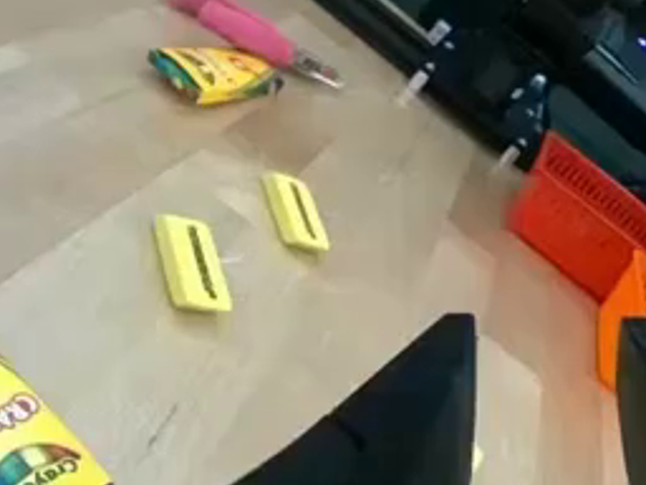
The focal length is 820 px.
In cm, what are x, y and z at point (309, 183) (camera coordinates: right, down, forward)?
(-0.6, -3.6, 49.4)

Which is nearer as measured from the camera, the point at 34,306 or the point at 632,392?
the point at 632,392

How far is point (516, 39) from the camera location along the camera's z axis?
0.706 metres

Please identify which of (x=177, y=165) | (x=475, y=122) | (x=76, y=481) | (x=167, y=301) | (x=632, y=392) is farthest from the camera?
(x=475, y=122)

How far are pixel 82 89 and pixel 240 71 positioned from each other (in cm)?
11.4

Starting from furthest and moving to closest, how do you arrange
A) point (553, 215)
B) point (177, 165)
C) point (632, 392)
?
point (553, 215) → point (177, 165) → point (632, 392)

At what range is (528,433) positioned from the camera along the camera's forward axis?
1.429 ft

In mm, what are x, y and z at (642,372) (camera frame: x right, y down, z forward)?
(36, 15, 88)

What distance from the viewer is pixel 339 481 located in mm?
64

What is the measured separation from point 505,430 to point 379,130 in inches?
10.70

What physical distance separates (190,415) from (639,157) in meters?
0.945

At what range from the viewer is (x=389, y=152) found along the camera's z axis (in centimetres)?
59.5

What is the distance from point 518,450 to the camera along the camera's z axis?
0.417 m

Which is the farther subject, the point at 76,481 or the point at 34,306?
the point at 34,306

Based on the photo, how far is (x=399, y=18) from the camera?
812mm

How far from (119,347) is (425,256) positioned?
237 millimetres

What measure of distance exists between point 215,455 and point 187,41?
30.7cm

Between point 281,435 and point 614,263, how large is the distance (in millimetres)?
367

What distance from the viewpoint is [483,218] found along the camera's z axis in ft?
2.008

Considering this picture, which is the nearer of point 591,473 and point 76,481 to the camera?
point 76,481

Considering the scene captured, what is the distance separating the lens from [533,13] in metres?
0.682

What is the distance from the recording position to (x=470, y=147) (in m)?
0.713

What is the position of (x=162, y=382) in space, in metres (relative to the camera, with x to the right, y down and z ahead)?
(-0.057, 0.051, 0.319)
